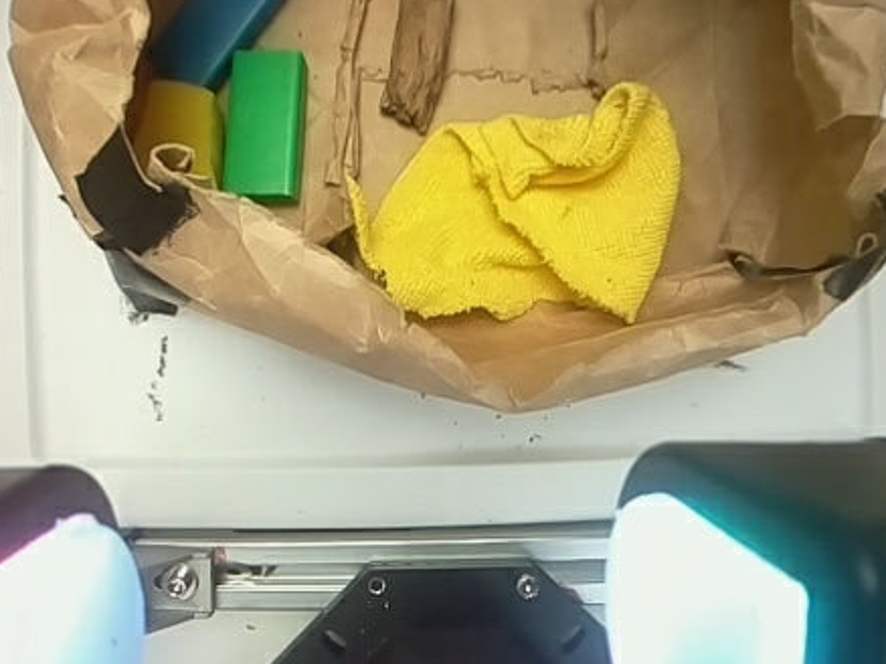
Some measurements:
Please, the length of the yellow cloth (centimeters)?
Answer:
11.9
How far from the camera would you say the paper bag is (centimeters)?
Answer:
15.3
Find the true width of the yellow cloth. Use centimeters.
Answer:
7.6
Based on this photo, what's the distance between the yellow cloth at (526,221) and the paper bag at (340,310) (centimeters)?
Answer:
12.6
